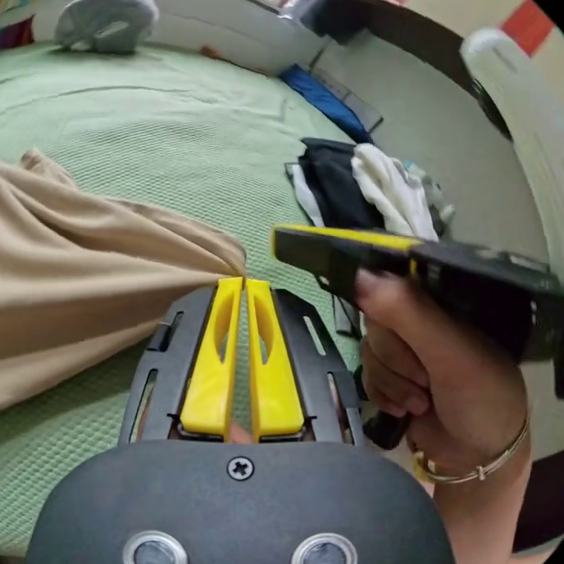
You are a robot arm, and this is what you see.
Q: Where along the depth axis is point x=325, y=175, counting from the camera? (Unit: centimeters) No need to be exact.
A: I'd estimate 29 cm.
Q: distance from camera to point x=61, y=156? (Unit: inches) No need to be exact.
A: It's 6 in away.
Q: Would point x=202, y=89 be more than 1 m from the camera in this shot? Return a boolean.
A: False
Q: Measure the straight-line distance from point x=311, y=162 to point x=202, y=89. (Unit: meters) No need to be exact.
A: Estimated: 0.46 m.
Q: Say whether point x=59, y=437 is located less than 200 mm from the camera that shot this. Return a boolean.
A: True
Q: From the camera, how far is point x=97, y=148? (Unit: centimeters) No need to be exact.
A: 20 cm, roughly.
